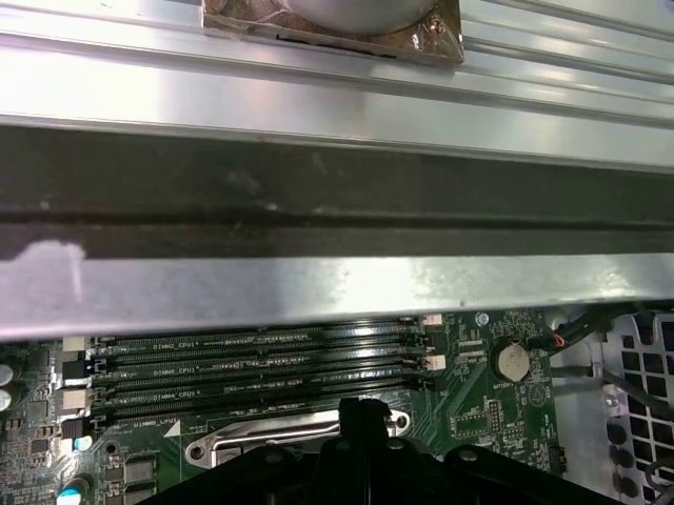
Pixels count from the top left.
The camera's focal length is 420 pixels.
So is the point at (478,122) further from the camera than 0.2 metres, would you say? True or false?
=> true
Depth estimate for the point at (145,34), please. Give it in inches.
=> 8.4
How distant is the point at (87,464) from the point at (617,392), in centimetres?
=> 29.1
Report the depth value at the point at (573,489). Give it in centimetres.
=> 9.0
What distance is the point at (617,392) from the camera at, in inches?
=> 10.2
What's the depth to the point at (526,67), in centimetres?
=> 29.1
